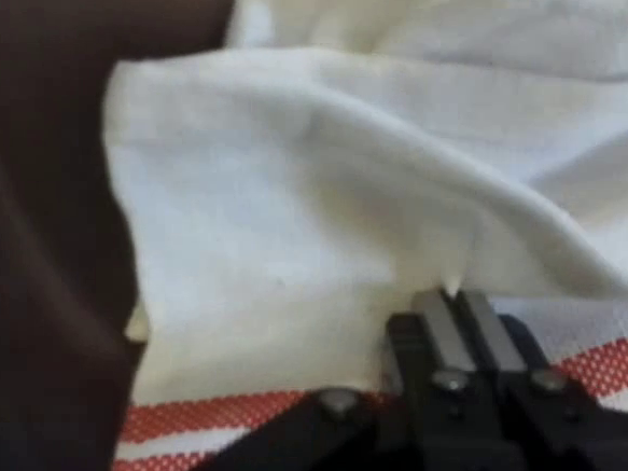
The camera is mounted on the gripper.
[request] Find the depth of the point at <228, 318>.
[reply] Depth: 15.5 centimeters.
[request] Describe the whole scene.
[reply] A dark gripper is pinching a fold of white fabric. Some of the fabric below has red woven stripes, and a dark brown area is visible along the left side.
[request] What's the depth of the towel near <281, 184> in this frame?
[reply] Depth: 15.1 centimeters.
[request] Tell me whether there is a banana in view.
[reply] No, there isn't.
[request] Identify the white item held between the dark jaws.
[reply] It is a piece of white cloth.
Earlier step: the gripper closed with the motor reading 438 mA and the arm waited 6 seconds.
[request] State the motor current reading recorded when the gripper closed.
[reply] 438 mA
